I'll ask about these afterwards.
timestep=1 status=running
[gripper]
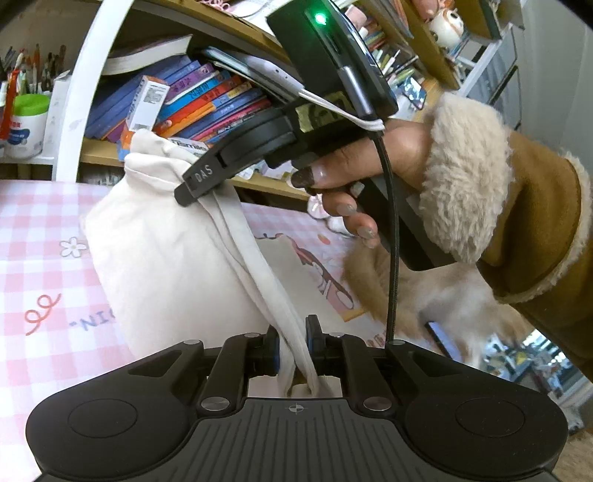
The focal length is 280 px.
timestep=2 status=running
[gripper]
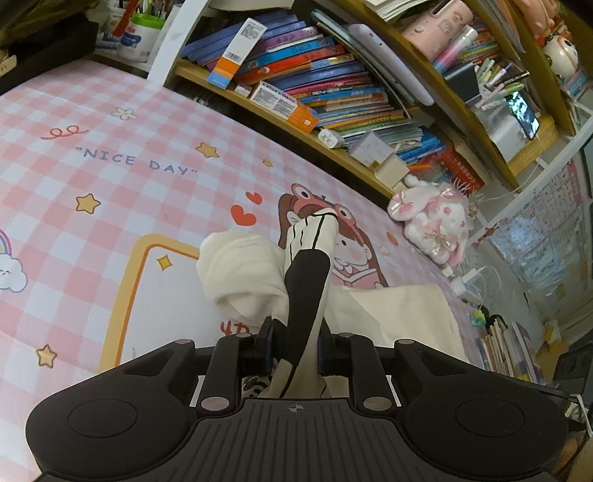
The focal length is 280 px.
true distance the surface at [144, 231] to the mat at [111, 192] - 57 millimetres
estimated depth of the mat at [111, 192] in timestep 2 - 221 millimetres
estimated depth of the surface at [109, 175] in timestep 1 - 395 millimetres
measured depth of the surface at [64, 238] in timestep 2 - 166 millimetres
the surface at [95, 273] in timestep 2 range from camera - 171 millimetres
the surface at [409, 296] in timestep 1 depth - 514 millimetres
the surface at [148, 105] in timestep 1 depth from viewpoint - 352 millimetres
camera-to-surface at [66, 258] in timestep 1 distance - 232 millimetres
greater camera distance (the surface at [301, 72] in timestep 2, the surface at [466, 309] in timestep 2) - the surface at [466, 309] in timestep 2
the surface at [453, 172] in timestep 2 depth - 657 millimetres
